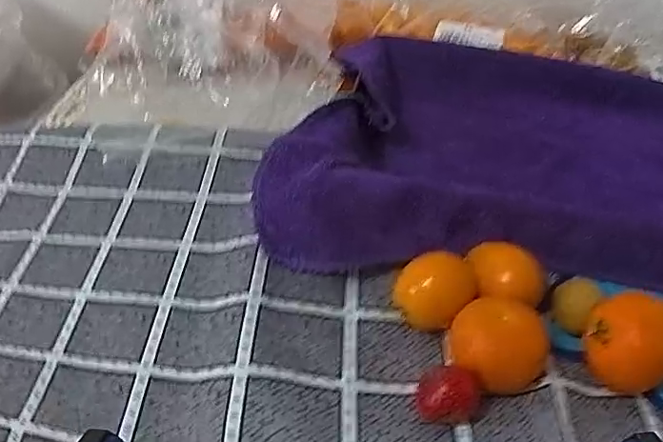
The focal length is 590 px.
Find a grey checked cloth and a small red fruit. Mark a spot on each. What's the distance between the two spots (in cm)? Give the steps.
Grey checked cloth: pixel (228, 332), depth ≈ 23.6 cm
Small red fruit: pixel (447, 393), depth ≈ 20.4 cm
Gap in the image plane ≈ 8.8 cm
Depth gap = 23.6 - 20.4 = 3.2 cm
Total distance = √(gap in the image plane² + depth gap²) = √(8.8² + 3.2²) = 9.4 cm
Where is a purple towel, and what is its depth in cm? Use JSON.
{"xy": [571, 170], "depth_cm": 34.4}
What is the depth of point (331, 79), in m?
0.356
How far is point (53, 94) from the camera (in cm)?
52.1
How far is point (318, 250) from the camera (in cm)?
25.9
